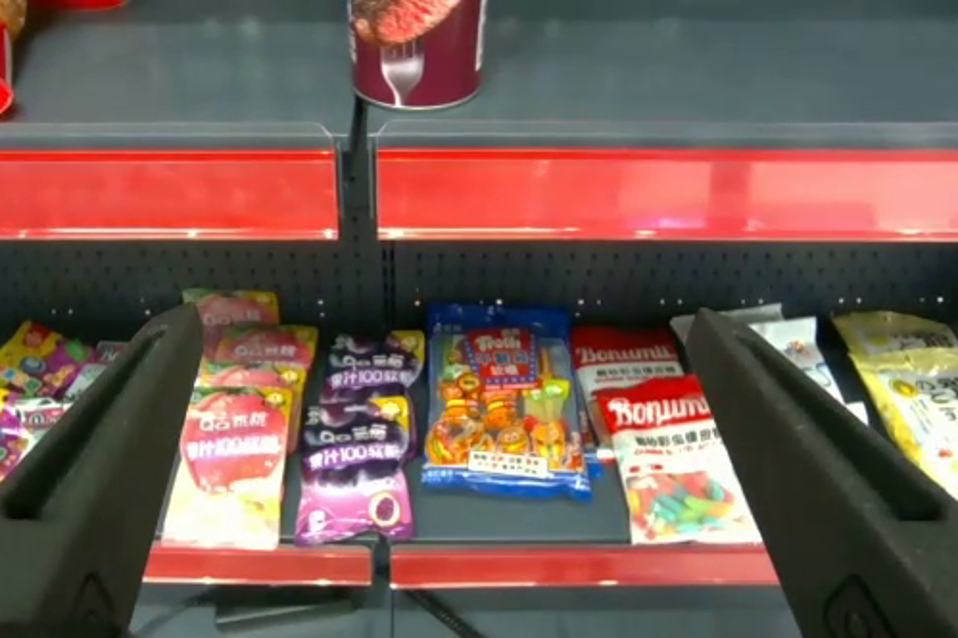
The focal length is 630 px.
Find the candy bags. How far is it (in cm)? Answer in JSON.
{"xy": [500, 392], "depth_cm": 65.7}
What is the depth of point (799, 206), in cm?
27.9
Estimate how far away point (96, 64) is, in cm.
34.0
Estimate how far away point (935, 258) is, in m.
0.703
